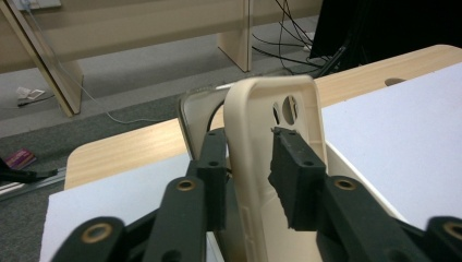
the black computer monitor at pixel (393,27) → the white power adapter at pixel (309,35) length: 0.810 meters
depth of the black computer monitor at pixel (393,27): 1.156 meters
